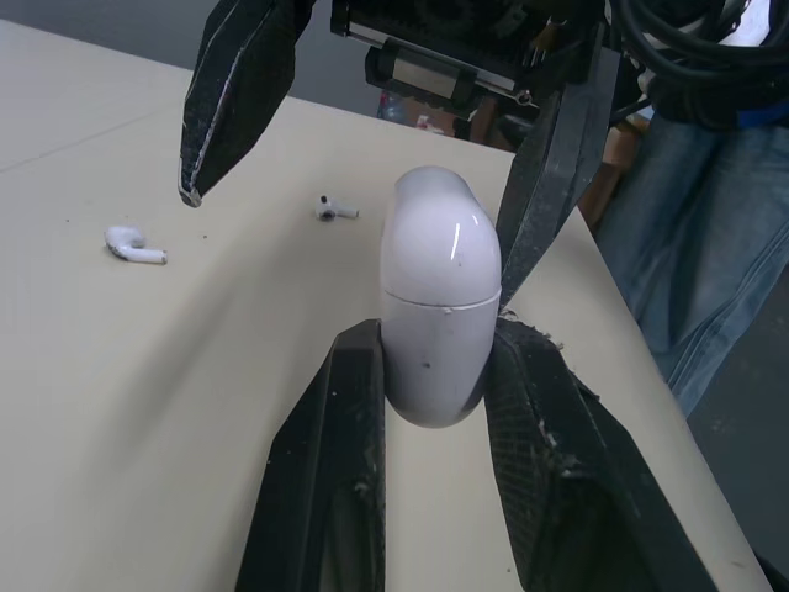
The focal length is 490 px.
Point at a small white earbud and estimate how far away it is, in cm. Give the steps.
Position in the image: (327, 210)
Opposite edges: (316, 207), (351, 207)
Apparent span = 351 − 316 = 35 px
True span ≈ 2.3 cm
Distance = focal length × true span ÷ apparent span = 490 × 2.3 ÷ 35 = 32.2 cm
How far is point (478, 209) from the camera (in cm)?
8.2
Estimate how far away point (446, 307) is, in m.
0.074
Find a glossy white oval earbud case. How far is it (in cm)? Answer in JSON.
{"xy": [439, 247], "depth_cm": 7.4}
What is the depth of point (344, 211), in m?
0.314
